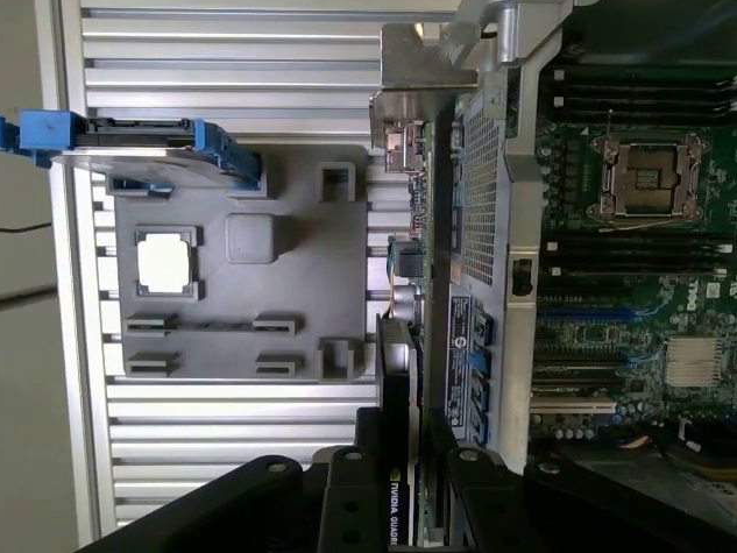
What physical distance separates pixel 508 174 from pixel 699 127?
254 millimetres

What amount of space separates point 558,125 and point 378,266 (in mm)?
189

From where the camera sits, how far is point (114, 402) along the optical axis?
0.420 metres

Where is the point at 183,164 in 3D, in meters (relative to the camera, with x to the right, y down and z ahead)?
(-0.113, -0.068, 0.280)

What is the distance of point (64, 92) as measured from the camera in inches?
15.46

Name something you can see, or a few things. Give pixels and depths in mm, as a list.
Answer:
- tray (297,277): 404 mm
- gpu (397,370): 150 mm

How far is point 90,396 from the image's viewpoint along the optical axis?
0.423 meters

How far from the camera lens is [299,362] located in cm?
40.8

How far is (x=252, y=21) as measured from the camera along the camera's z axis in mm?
381

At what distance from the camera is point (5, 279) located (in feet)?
4.034

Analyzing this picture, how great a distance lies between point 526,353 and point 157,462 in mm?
365

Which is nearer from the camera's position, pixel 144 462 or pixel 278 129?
pixel 278 129

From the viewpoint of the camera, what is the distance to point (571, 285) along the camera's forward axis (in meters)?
0.392

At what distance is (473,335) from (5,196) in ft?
4.559

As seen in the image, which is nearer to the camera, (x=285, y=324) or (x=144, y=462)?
(x=285, y=324)

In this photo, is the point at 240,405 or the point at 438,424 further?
the point at 240,405

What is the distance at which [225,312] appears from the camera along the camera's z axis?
15.93 inches

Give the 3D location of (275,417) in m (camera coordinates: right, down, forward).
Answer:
(-0.087, 0.131, 0.426)
